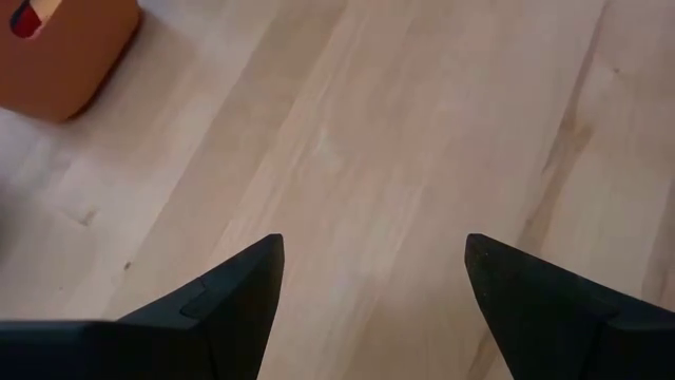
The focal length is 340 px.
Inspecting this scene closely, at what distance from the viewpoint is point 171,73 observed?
23.8cm

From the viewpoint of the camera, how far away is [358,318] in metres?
0.158

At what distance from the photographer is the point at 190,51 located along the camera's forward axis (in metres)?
0.241

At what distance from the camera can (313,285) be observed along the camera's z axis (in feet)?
0.550

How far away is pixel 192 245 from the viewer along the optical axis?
191mm

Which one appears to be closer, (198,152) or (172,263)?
(172,263)

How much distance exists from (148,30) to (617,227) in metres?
0.322

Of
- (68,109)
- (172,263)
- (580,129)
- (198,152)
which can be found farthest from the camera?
(68,109)

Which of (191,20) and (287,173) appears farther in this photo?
(191,20)

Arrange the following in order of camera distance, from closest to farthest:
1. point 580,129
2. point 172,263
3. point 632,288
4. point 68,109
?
point 632,288, point 580,129, point 172,263, point 68,109

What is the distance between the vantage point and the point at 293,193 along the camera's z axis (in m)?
0.186

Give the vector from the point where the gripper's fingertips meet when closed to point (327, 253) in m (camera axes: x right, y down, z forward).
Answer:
(-0.017, 0.011, 0.061)

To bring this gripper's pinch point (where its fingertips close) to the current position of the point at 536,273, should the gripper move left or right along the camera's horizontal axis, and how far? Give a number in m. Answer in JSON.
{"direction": "right", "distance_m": 0.033}

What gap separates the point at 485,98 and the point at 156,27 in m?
0.243

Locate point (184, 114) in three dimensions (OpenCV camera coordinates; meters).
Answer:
(-0.103, -0.052, 0.223)

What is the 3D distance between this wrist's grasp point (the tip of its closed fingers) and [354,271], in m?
0.059

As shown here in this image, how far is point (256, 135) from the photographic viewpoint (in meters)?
0.204

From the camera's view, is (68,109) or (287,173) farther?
(68,109)

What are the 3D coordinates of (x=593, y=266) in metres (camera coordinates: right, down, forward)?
(0.106, 0.031, 0.142)

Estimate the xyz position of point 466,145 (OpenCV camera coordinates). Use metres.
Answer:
(0.063, -0.024, 0.171)

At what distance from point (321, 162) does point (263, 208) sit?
0.133 ft

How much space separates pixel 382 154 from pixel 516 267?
111 millimetres

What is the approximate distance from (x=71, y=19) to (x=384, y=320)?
0.266 meters

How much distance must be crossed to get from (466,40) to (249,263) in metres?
0.175

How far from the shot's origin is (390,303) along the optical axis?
15.6cm

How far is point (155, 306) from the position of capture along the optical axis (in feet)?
0.209

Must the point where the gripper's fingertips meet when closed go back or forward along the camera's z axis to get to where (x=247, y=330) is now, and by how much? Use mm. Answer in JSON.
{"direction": "back", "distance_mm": 31}
